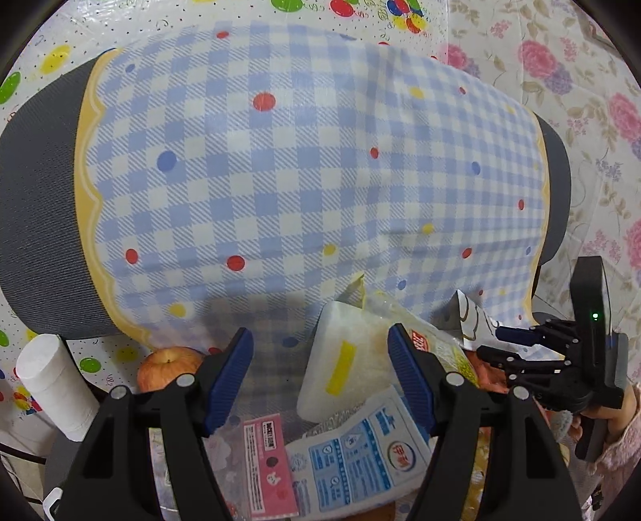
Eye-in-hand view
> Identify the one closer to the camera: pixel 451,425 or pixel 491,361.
pixel 451,425
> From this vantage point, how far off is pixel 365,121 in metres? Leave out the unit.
0.166
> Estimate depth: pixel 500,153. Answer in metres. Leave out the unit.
0.217
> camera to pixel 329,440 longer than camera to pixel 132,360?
no
